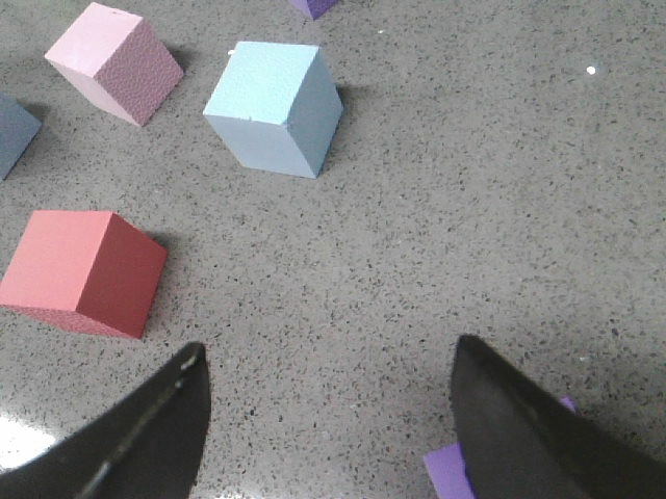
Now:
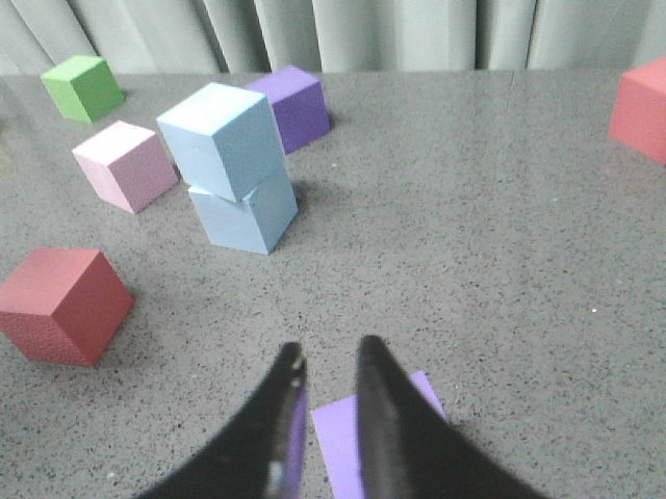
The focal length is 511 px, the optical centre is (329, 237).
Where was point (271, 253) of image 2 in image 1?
[319, 175]
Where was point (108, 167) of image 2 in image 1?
[95, 79]
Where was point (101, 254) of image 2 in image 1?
[115, 215]
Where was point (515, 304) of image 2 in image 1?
[654, 236]
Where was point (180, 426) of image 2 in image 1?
[253, 413]
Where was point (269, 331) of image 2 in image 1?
[334, 287]
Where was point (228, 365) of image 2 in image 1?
[293, 334]
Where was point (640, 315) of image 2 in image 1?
out of view
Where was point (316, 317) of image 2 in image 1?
[390, 266]
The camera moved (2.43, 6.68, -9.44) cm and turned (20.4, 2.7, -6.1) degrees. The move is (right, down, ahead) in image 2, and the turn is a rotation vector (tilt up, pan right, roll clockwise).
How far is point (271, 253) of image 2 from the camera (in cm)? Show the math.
In image 1: (319, 175)
Lens distortion: small
Without the rotation = (319, 175) rotated by (-20.4, -2.7, 6.1) degrees = (291, 357)
Disparity in y = 357 - 253 = 104 px
Pixels from centre = 357 - 237 = 120 px
Depth = (focal length × move down - pixels from centre × move ahead) / disparity = (511 × 6.68 - 120 × (-9.44)) / 104 = (3413.48 - (-1132.8)) / 104 = 4546.28 / 104 = 43.7 cm
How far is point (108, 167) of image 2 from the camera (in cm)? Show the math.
In image 1: (95, 79)
Lens distortion: small
Without the rotation = (95, 79) rotated by (-20.4, -2.7, 6.1) degrees = (86, 240)
Disparity in y = 240 - 167 = 73 px
Pixels from centre = 240 - 237 = 3 px
Depth = (focal length × move down - pixels from centre × move ahead) / disparity = (511 × 6.68 - 3 × (-9.44)) / 73 = (3413.48 - (-28.32)) / 73 = 3441.8 / 73 = 47.1 cm
